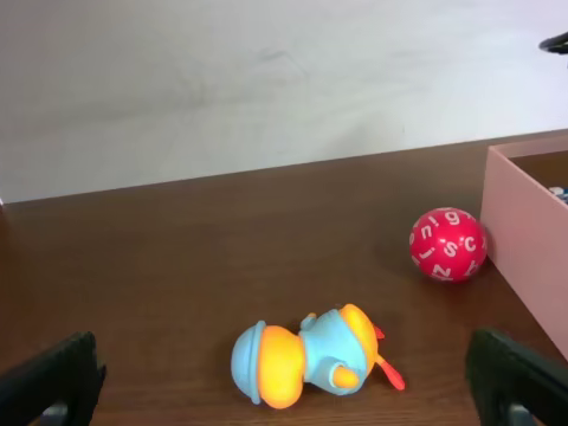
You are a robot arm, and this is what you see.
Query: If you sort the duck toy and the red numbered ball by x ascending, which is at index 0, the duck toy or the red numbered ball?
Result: the duck toy
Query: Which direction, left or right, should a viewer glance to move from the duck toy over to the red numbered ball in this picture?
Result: right
